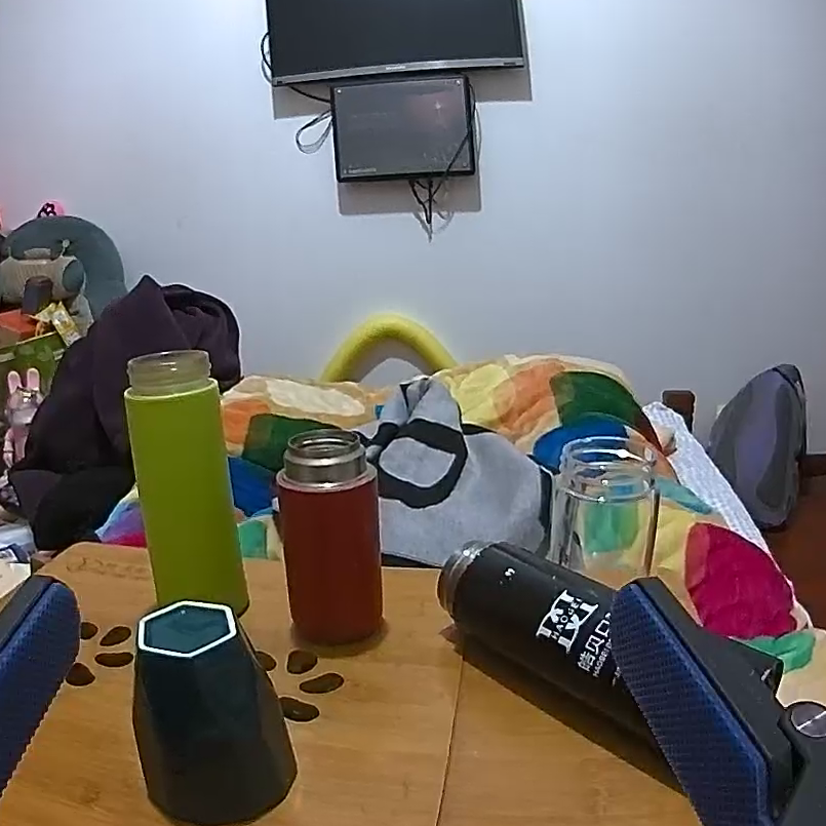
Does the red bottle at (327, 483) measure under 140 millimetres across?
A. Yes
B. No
A.
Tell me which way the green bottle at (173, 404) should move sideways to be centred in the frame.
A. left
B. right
B.
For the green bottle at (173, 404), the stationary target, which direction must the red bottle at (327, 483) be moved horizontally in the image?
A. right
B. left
B.
